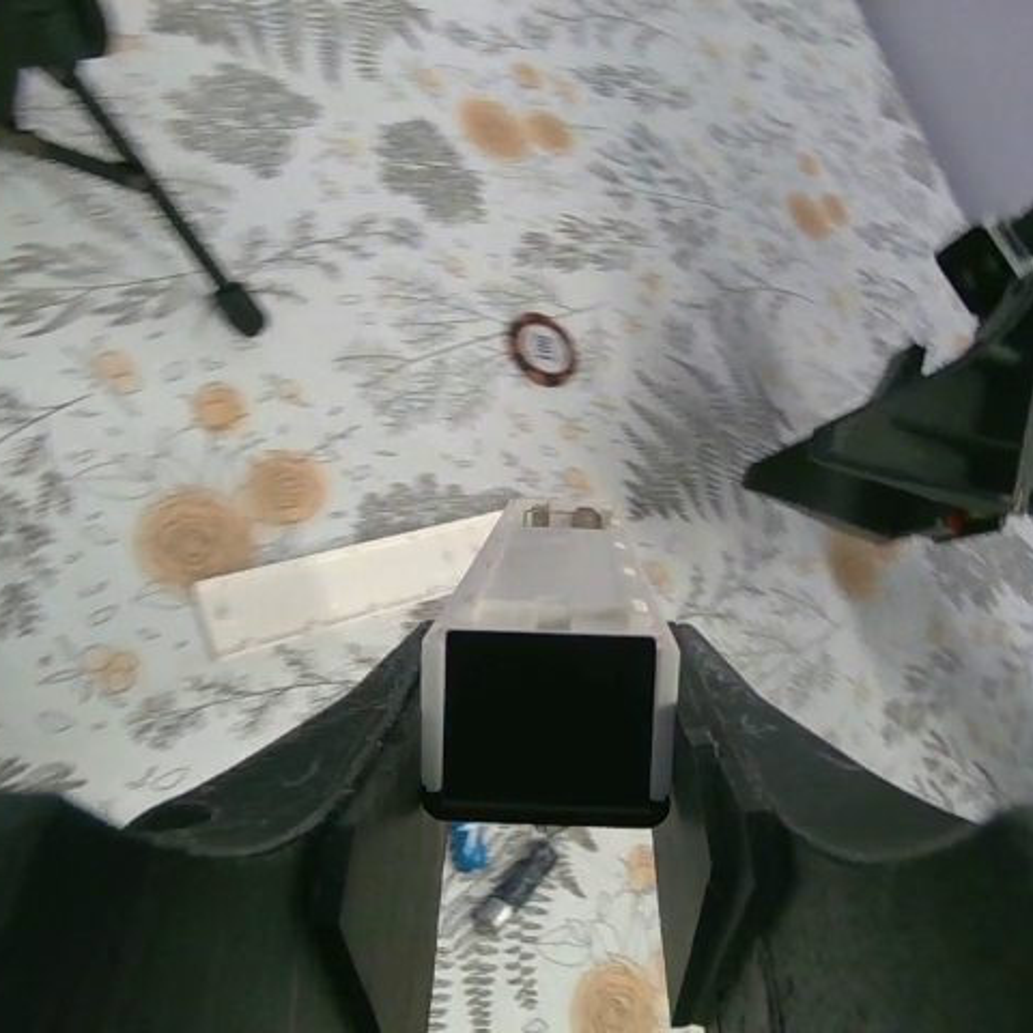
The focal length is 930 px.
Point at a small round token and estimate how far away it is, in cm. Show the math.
Pixel: (543, 354)
Edge pixels: (514, 322), (569, 377)
Size in pixels = √((569 − 514)² + (377 − 322)²) = 78 px
Real size ≈ 3.8 cm
Depth = focal length × real size ÷ size in pixels = 930 × 3.8 ÷ 78 = 45.3 cm
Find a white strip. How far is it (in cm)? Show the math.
Pixel: (265, 603)
Edge pixels: (344, 547), (362, 616)
Size in pixels = √((362 − 344)² + (616 − 547)²) = 71 px
Real size ≈ 2.7 cm
Depth = focal length × real size ÷ size in pixels = 930 × 2.7 ÷ 71 = 35.4 cm
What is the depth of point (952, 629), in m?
0.58
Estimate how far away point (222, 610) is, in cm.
32.2
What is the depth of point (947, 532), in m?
0.41
